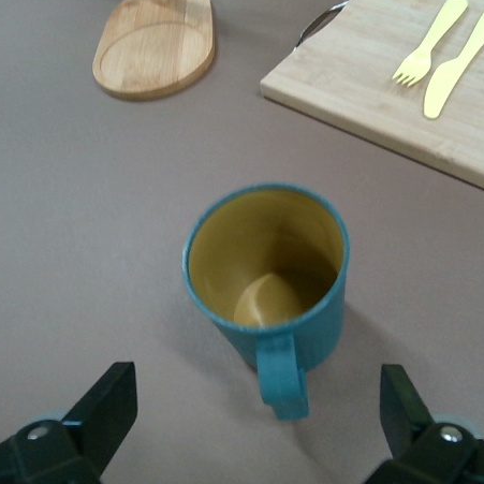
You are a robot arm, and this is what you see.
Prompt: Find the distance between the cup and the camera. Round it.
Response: Roughly 27 cm from the viewpoint.

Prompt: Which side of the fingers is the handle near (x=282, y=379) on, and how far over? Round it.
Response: Roughly 1 cm to the right.

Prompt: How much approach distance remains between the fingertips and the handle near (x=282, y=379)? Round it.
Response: About 2 cm, forward only.

